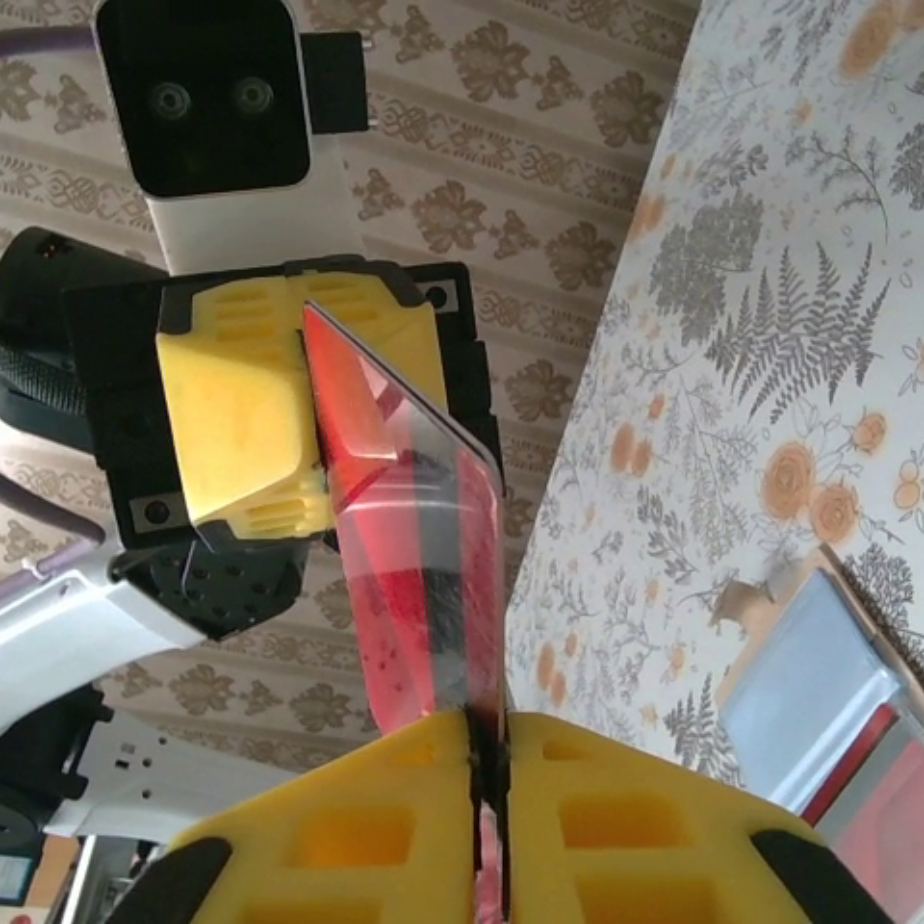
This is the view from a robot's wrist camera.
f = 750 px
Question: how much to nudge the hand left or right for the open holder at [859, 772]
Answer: Right by 14.4 centimeters

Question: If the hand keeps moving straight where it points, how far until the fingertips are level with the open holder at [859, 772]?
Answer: 13.5 centimeters

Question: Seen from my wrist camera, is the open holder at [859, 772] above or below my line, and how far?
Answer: Down by 15.5 centimeters

